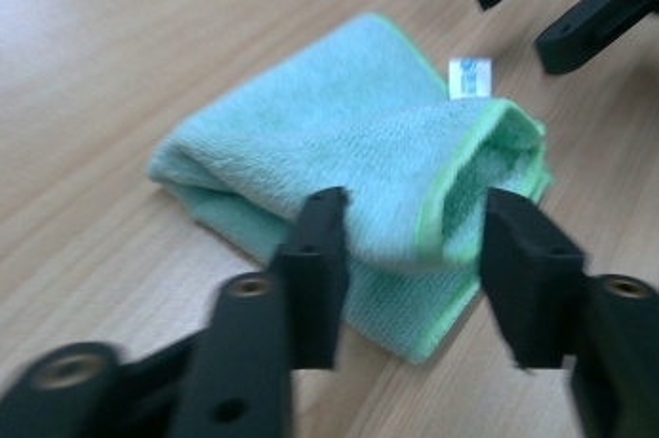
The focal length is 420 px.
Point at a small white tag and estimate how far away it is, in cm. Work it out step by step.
Pixel: (471, 71)
Edge pixels: (450, 78), (490, 78)
Size in the image = 490 - 450 = 40 px
Physical size ≈ 1.9 cm
Distance = focal length × physical size / size in the image = 420 × 1.9 / 40 = 19.9 cm
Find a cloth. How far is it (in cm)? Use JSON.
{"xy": [419, 138], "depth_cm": 15.3}
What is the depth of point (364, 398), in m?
0.15
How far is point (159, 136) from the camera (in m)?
0.17
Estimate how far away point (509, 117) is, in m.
0.16
